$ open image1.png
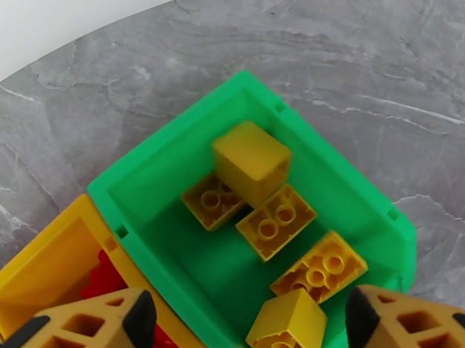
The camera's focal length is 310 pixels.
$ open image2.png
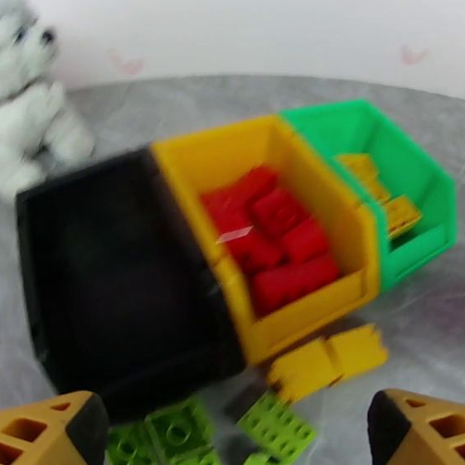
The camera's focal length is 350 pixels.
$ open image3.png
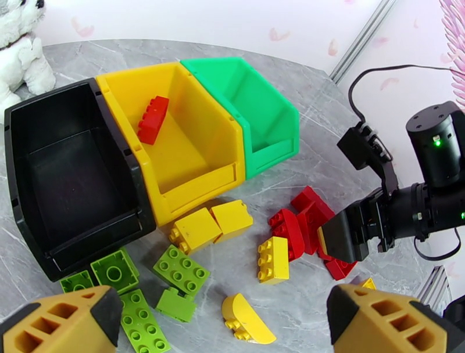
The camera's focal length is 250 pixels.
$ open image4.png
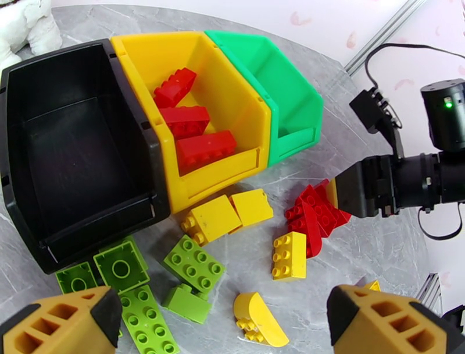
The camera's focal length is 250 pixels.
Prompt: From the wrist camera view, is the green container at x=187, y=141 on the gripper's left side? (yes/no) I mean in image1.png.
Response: Yes.

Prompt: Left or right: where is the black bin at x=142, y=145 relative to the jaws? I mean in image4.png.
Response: Left, judging by the image.

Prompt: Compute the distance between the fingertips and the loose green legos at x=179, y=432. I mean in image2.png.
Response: About 0.120 m.

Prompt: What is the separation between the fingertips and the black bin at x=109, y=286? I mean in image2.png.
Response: About 0.216 m.

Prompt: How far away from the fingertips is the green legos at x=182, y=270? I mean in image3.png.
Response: About 0.140 m.

